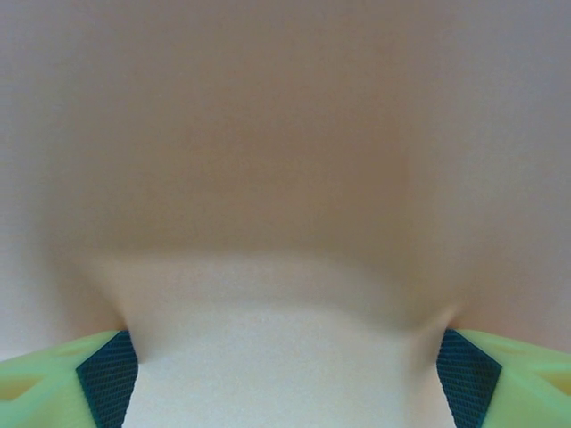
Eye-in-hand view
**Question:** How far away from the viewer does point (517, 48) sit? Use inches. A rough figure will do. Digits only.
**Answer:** 2

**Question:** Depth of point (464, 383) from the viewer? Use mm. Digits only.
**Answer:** 80

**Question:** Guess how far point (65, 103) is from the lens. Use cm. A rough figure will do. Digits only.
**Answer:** 6

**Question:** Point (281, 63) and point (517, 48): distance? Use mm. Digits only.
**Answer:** 40

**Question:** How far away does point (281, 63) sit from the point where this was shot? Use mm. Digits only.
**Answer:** 61

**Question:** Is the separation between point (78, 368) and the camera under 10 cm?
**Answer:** yes

